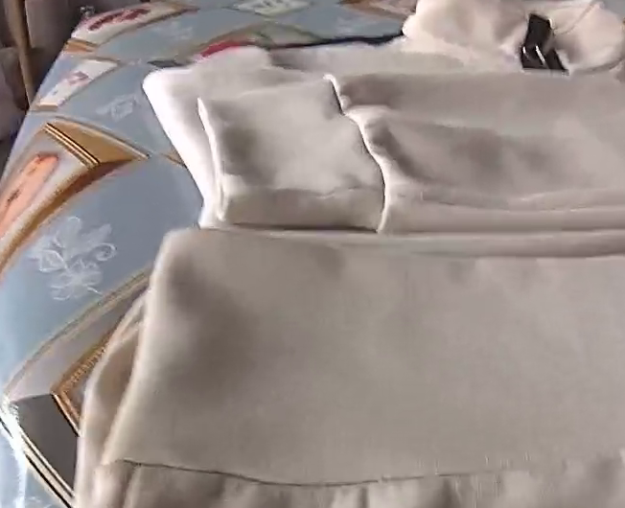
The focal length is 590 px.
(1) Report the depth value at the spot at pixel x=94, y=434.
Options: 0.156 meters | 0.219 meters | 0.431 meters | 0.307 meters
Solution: 0.156 meters
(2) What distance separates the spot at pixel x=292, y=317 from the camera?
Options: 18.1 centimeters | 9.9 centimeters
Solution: 18.1 centimeters
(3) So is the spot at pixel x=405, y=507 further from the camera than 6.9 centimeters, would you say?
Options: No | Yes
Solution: Yes
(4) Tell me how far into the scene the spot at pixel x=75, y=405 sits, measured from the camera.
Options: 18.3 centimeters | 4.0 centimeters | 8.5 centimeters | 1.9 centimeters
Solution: 18.3 centimeters
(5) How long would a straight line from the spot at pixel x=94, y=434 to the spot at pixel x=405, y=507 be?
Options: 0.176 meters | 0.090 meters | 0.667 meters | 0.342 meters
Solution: 0.090 meters
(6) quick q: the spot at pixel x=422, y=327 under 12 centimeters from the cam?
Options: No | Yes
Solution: No
